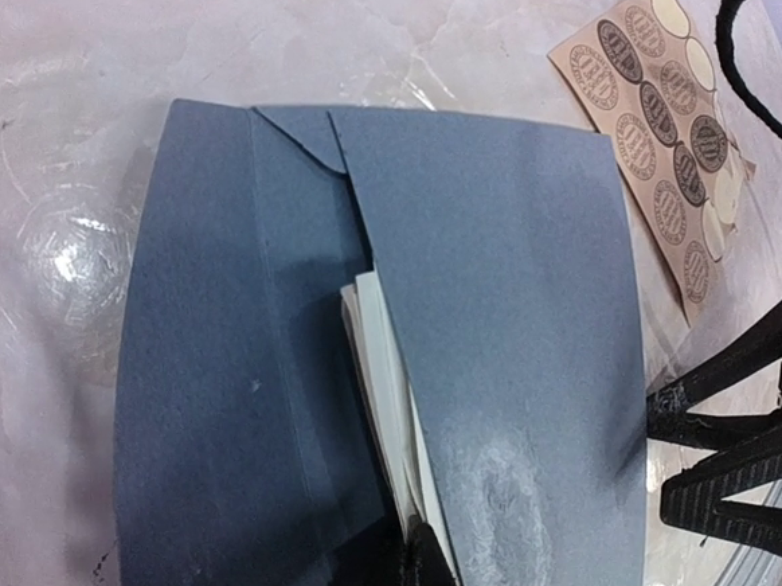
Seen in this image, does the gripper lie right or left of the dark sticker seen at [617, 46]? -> left
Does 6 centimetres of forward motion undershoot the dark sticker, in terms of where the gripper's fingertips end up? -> Yep
